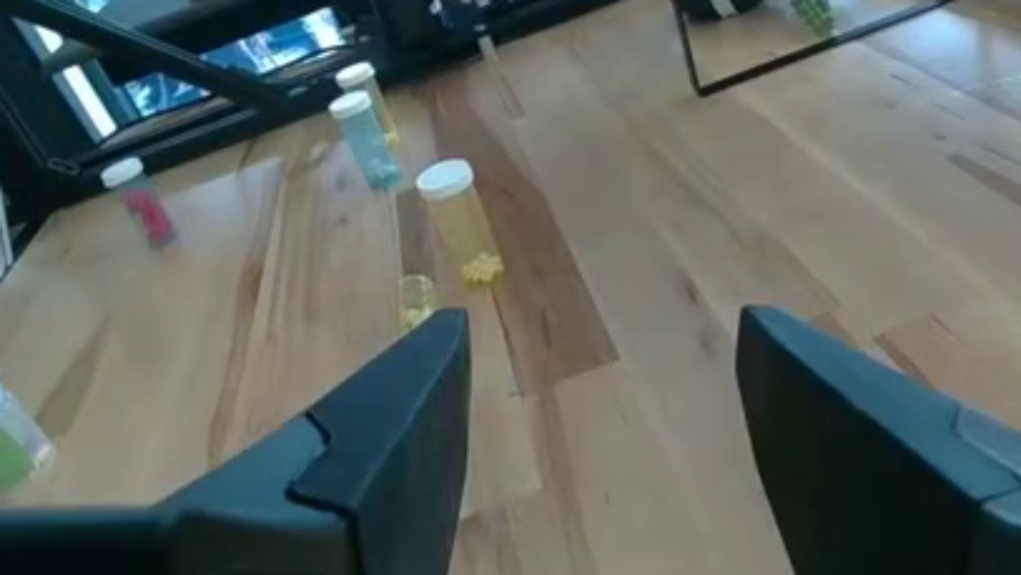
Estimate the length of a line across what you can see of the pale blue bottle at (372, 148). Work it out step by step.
Real size ≈ 6.7 cm
Opposite edges: (345, 97), (392, 186)
Size in the image = √((392 - 345)² + (186 - 97)²) = 101 px
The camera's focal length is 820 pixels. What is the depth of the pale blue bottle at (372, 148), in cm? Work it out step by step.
Distance = focal length × real size / size in the image = 820 × 6.7 / 101 = 54.4 cm
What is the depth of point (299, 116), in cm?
73.3
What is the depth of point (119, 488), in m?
0.358
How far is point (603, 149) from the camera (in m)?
0.499
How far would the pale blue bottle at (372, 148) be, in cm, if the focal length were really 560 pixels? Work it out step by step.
Distance = focal length × real size / size in the image = 560 × 6.7 / 101 = 37.1 cm
